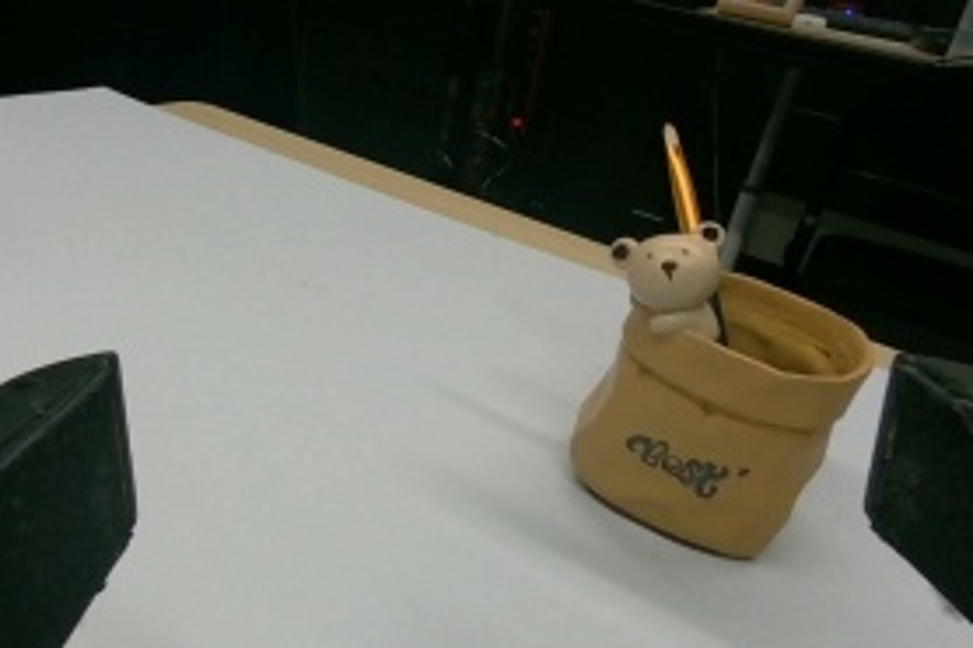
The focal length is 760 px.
object width the pot @ (x=719, y=432)	7.2 cm
